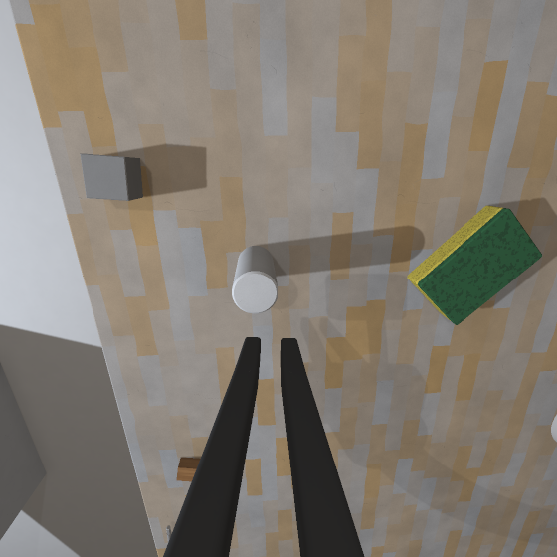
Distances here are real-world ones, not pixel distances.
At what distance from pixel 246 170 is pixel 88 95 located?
0.124m

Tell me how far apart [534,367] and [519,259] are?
161 mm

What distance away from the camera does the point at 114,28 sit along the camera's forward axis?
204 millimetres

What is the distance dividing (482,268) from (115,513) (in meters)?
2.056

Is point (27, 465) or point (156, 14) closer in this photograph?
point (156, 14)

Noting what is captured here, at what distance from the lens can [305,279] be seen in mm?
278

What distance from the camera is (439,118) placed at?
0.780 ft

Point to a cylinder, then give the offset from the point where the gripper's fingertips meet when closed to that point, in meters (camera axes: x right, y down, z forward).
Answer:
[255,280], offset (-0.012, -0.031, 0.061)

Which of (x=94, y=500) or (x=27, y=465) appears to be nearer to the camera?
(x=27, y=465)

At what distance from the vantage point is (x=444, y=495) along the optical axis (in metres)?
0.400

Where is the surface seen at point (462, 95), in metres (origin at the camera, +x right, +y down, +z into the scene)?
(0.144, -0.144, 0.233)

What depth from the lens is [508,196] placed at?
0.865ft

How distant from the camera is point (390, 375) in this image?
1.061 feet

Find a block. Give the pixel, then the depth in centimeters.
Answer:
[111,177], 20.9 centimeters

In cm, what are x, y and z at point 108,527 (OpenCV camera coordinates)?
(-90.2, 132.5, 157.7)

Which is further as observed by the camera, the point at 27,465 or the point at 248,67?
the point at 27,465

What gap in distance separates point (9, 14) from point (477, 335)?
1.352 metres

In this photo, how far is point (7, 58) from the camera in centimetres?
86.2

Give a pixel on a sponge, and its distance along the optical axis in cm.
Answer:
[475, 263], 25.5 cm

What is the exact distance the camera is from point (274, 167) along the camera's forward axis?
0.794 ft
